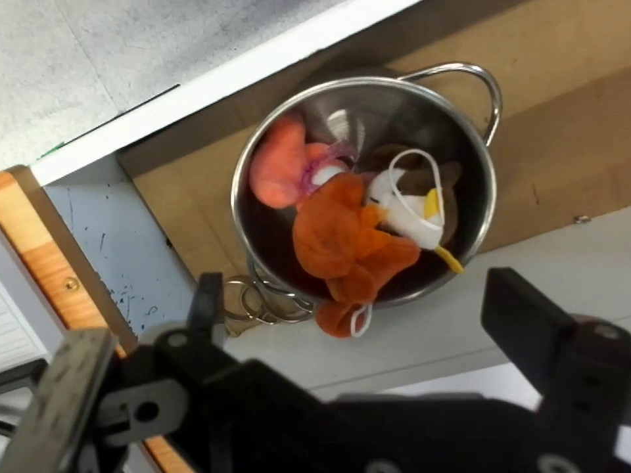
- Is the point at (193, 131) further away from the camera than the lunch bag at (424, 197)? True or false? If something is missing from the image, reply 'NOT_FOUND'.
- NOT_FOUND
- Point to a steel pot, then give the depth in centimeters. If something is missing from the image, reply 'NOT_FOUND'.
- (381, 115), 23.8 centimeters
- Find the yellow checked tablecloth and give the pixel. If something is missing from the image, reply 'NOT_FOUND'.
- NOT_FOUND
